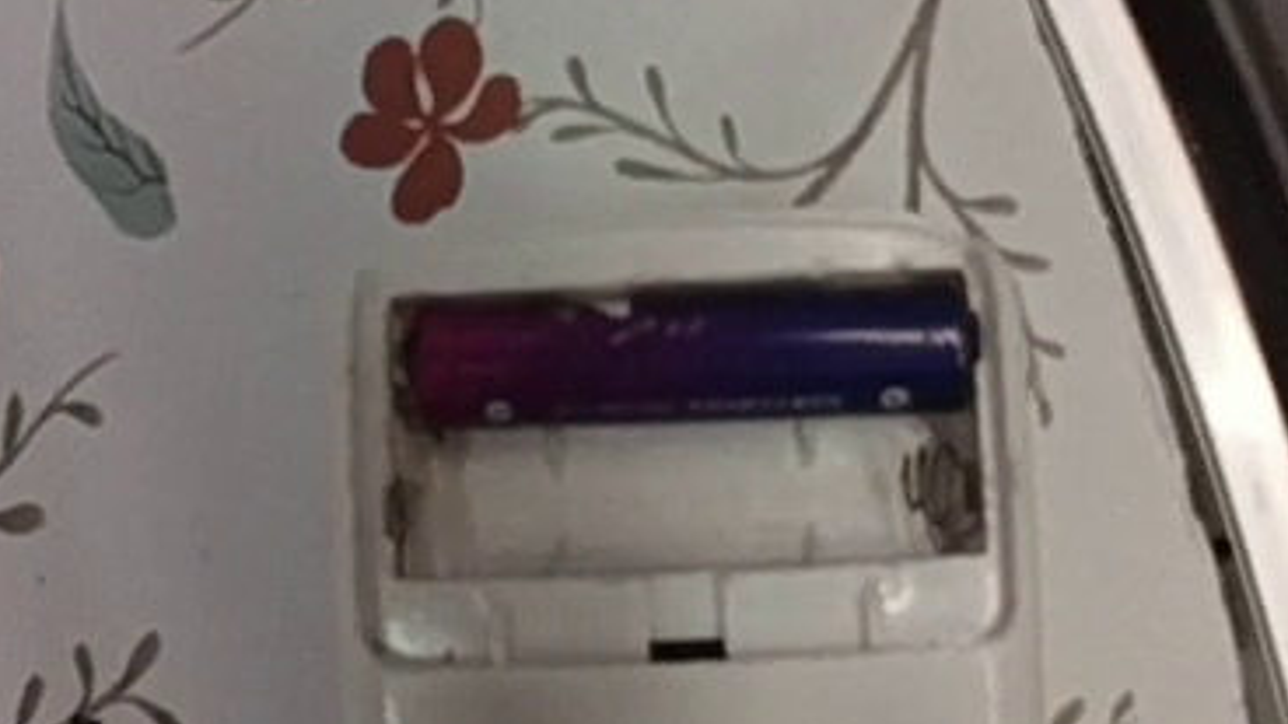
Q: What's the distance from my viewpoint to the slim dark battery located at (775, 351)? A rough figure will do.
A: Roughly 0.09 m.
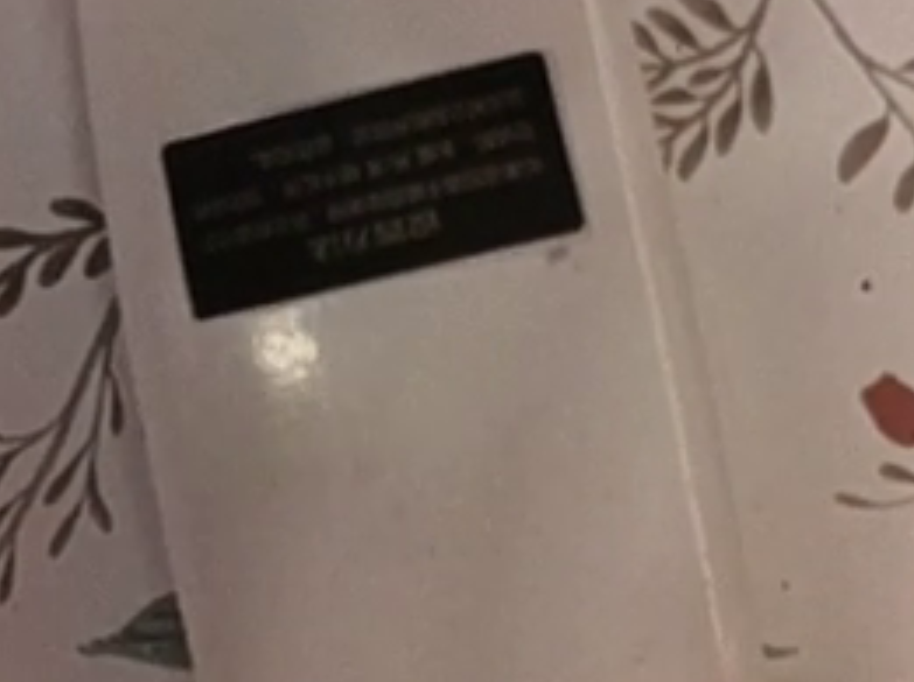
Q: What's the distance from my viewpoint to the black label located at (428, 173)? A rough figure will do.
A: Roughly 0.11 m.
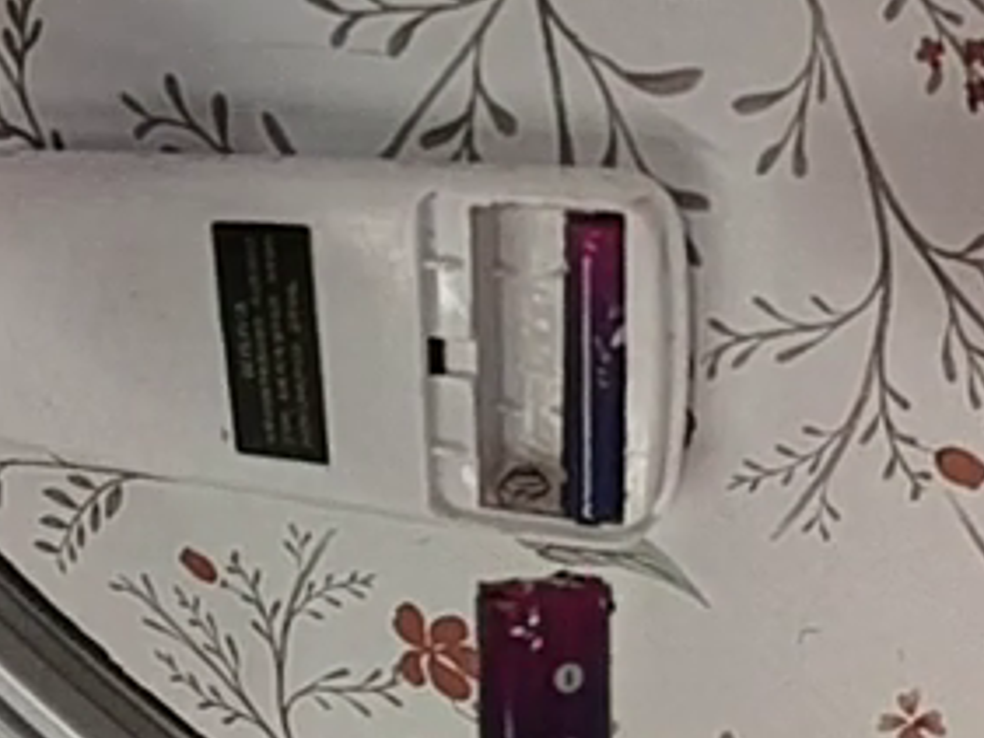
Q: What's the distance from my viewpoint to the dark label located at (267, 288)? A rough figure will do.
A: Roughly 0.17 m.
